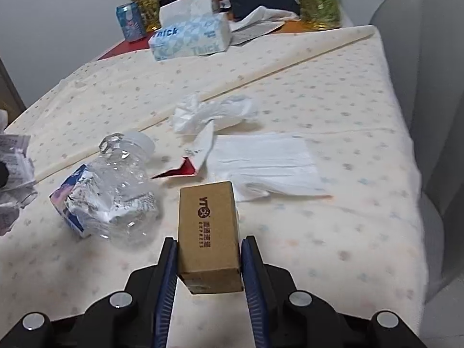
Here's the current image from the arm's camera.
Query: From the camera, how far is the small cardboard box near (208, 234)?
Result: about 4.7 inches
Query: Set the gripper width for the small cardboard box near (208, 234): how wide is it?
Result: about 1.0 inches
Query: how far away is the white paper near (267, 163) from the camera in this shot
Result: about 10.1 inches
